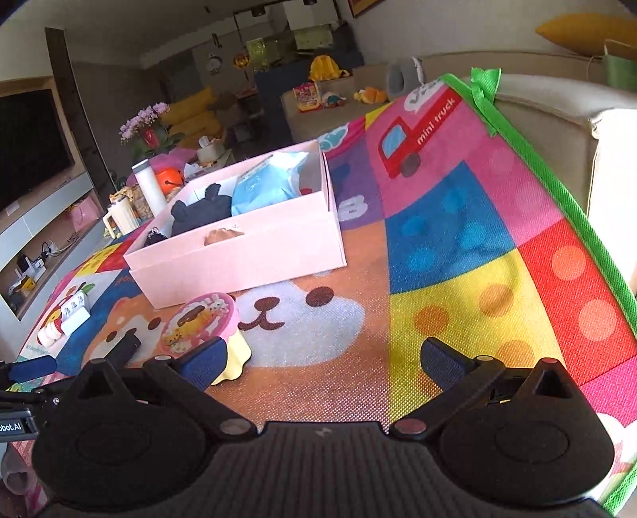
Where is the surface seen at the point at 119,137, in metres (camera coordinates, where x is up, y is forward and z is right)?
(1.715, 2.946, -2.669)

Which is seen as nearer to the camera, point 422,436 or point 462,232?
point 422,436

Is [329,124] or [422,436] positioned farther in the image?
[329,124]

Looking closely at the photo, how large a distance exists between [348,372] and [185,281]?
6.52 inches

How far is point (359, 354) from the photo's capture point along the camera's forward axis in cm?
17.1

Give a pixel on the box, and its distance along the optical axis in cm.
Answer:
(247, 255), 23.1 cm

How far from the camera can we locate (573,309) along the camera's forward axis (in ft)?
0.366

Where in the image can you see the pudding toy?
(207, 331)

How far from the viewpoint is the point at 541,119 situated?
0.146 metres

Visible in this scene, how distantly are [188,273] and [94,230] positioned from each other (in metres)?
2.810

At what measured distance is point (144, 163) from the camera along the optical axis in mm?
777

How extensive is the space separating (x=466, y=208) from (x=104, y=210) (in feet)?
10.689

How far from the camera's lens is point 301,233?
222mm

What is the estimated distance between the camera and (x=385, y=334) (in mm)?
176

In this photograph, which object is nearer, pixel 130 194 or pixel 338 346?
pixel 338 346

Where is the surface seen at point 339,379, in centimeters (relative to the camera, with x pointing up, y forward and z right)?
(-6.3, 16.0, 1.0)

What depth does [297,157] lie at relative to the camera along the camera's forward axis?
0.306m

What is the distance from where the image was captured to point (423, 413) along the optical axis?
0.061 metres

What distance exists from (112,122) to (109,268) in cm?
391.7
